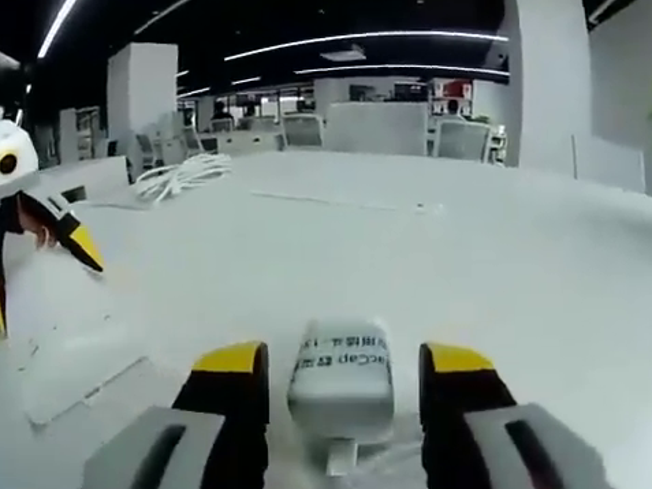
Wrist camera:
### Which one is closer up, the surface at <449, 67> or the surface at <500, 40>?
The surface at <500, 40>

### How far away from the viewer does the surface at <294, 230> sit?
0.31 meters

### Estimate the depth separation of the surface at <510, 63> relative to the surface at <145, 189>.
1.76 meters

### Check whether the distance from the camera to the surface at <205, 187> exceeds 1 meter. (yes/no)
No

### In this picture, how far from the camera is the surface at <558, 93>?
1.74 meters

